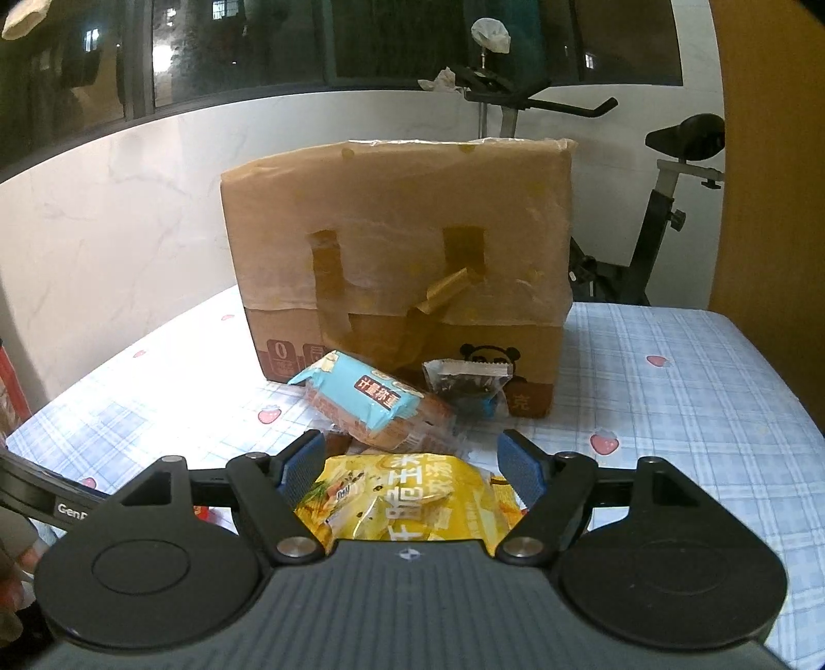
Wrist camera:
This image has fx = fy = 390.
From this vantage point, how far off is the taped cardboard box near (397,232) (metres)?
0.271 metres.

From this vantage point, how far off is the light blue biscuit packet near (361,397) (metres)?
0.234 metres.

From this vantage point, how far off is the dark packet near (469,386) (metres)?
0.273 metres.

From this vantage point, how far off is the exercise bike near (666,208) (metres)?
0.781 metres.

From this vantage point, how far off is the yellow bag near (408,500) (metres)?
0.157 metres.

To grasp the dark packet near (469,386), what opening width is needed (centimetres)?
5.4 centimetres.

